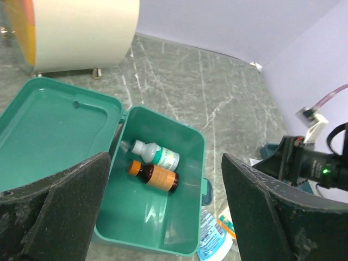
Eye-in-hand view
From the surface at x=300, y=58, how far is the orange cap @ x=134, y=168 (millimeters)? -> 818 mm
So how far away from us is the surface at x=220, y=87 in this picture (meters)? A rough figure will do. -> 0.73 m
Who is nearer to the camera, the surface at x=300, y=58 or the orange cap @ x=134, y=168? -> the orange cap @ x=134, y=168
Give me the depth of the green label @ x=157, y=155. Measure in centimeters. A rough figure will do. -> 44 cm
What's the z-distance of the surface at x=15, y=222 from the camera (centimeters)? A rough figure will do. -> 6 cm
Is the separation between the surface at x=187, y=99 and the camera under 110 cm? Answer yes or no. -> yes
